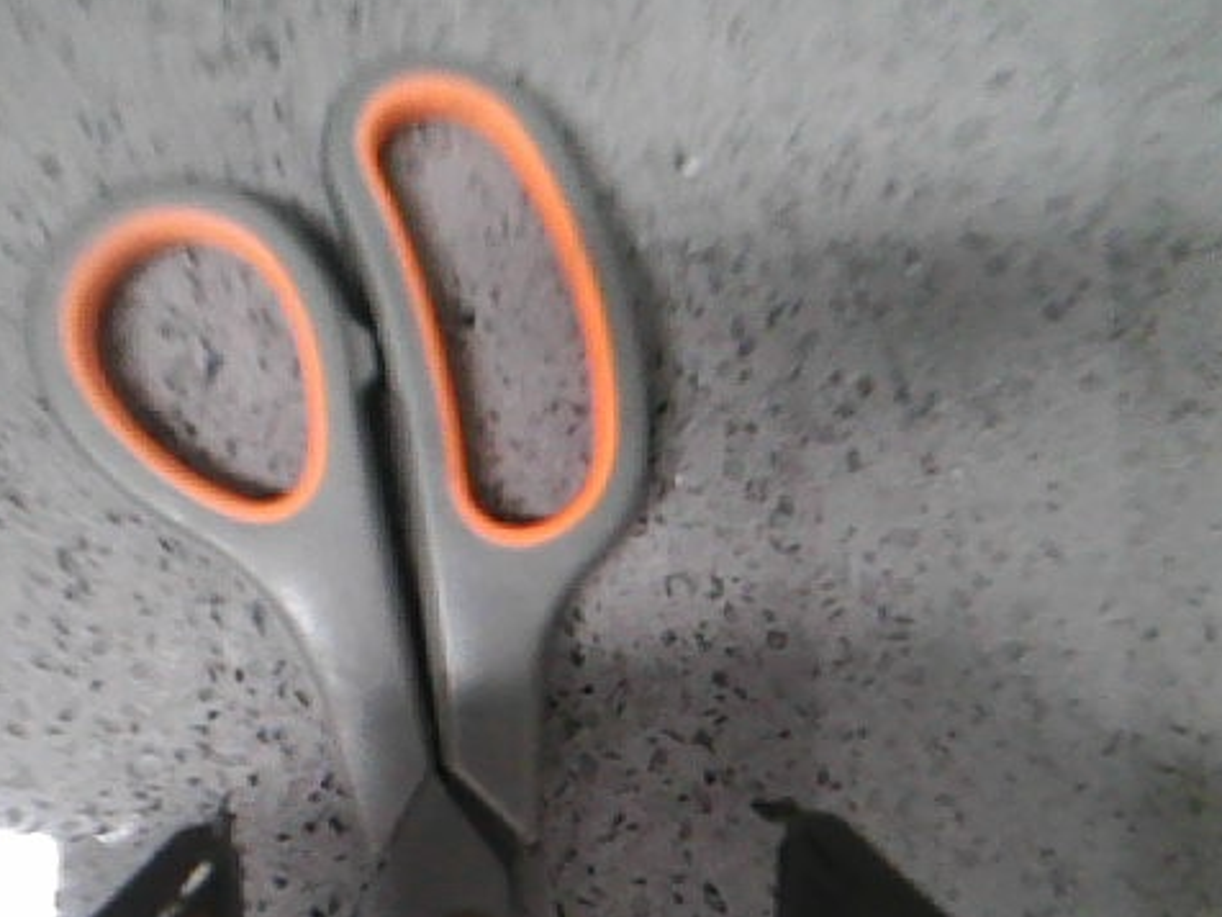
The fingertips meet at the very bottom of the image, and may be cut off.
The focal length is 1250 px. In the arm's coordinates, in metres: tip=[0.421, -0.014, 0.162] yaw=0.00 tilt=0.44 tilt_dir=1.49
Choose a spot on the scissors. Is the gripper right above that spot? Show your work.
Scissors: pixel (427, 658)
Spot straight below the gripper: (501, 836)
Offset right in the image ~ -0.010 m
Offset up in the image ~ 0.024 m
Image right, in the arm's axes = (cos(yaw), sin(yaw)) = (cos(0.00), sin(0.00)) = (1.000, 0.000)
Image up, in the arm's axes = (-sin(yaw), cos(yaw)) = (0.000, 1.000)
Move = offset right * image right + offset up * image up = -0.010 * (1.000, 0.000) + 0.024 * (0.000, 1.000) = (-0.010, 0.024) m
Target = tip + move = (0.421, -0.014) + (-0.010, 0.024) = (0.411, 0.010) m
Distance to move = sqrt((-0.010)**2 + 0.024**2) = 0.026 m
Lined up (within 0.02 m)? 0.026 >= 0.02, so no
